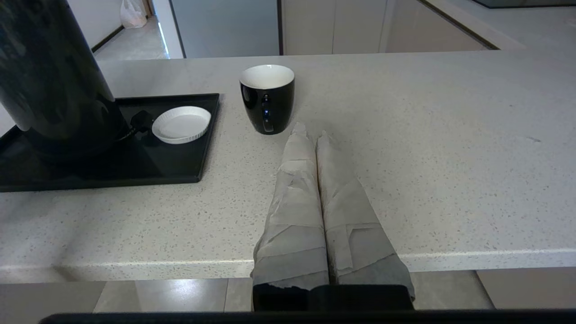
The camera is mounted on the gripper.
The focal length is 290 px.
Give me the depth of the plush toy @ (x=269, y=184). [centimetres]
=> not visible
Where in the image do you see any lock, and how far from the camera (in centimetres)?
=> not in view
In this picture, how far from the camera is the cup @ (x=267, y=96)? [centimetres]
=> approx. 43.6 centimeters
